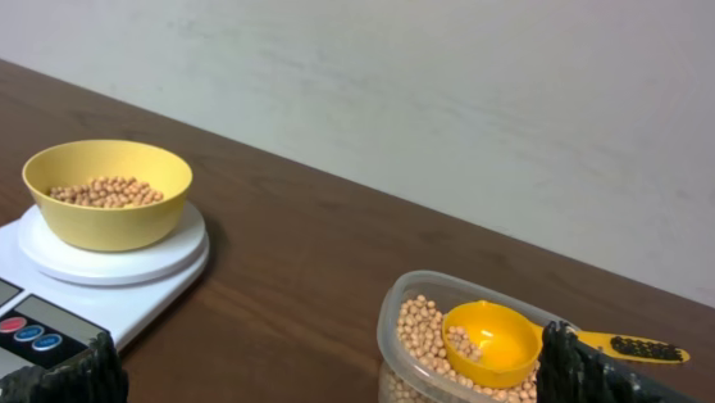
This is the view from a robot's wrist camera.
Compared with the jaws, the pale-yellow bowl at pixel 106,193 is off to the left.
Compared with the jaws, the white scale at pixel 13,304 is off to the left.
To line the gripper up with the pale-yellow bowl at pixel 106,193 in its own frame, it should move 18.6 centimeters left and 4.8 centimeters down.
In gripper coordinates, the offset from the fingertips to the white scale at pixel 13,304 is 20.6 centimeters left, 8.8 centimeters down and 15.5 centimeters forward.
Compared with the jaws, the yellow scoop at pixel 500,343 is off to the right.
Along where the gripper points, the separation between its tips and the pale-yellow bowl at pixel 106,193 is 26.2 centimeters.
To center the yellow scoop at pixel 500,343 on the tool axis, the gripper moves 13.2 centimeters right and 13.6 centimeters down.
